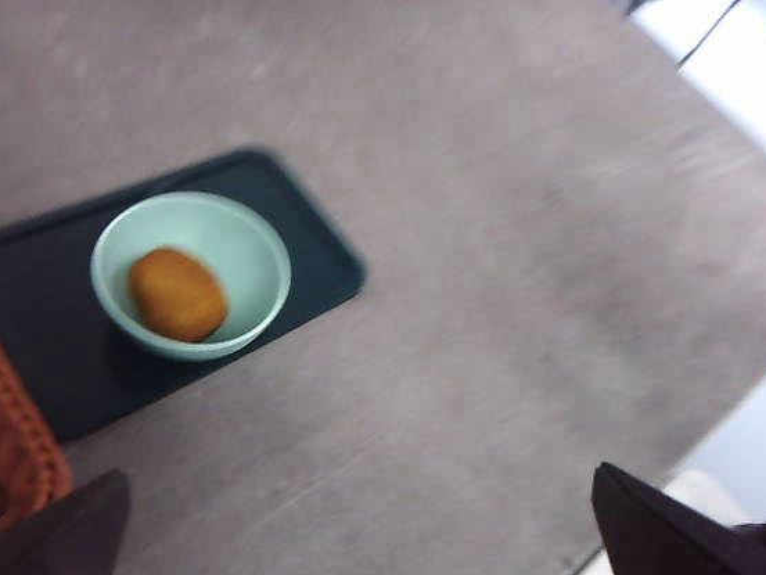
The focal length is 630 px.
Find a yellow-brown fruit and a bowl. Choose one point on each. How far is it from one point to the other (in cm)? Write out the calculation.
Yellow-brown fruit: at (179, 291), depth ~ 41.0 cm
Bowl: at (208, 222), depth ~ 45.4 cm
Gap across the image ~ 5.3 cm
Depth gap = 45.4 - 41.0 = 4.4 cm
Total distance = sqrt(gap across the image**2 + depth gap**2) = sqrt(5.3**2 + 4.4**2) = 6.9 cm
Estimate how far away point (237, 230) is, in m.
0.46
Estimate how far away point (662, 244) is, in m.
0.64
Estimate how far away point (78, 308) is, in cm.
43.5
